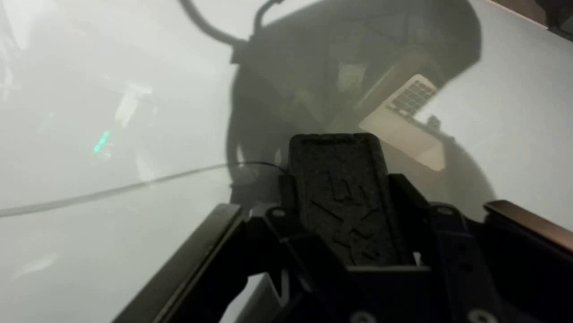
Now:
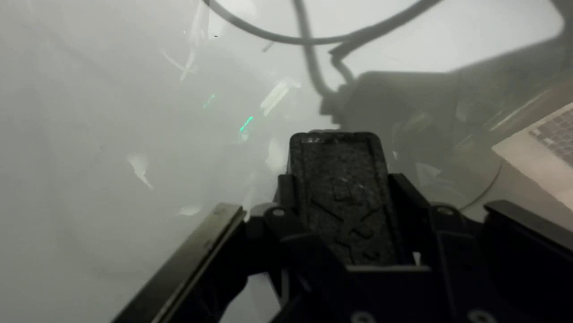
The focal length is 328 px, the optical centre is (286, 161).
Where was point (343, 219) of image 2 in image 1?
moved
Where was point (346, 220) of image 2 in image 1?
moved
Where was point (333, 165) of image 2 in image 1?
moved
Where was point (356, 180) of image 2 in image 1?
moved
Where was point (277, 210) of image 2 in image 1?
on the gripper
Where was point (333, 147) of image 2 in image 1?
moved
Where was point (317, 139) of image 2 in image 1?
moved
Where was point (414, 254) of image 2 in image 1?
on the gripper
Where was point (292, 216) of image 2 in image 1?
on the gripper
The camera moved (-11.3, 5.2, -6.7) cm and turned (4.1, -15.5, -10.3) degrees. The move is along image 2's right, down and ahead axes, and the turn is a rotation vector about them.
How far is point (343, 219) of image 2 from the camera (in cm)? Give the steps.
In image 1: it moved, so can't triangulate
Depth by eye ≈ 14.6 cm
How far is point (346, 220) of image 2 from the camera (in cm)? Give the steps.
In image 1: it moved, so can't triangulate
Depth by eye ≈ 14.6 cm
